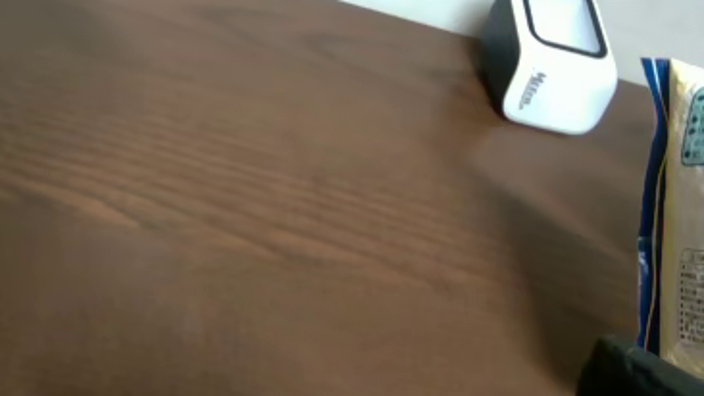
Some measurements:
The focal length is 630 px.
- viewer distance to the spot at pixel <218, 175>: 35cm.
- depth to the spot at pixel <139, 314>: 27cm.
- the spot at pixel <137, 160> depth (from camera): 33cm.
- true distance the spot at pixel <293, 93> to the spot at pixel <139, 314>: 22cm.
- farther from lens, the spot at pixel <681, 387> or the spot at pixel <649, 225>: The spot at pixel <649, 225>.
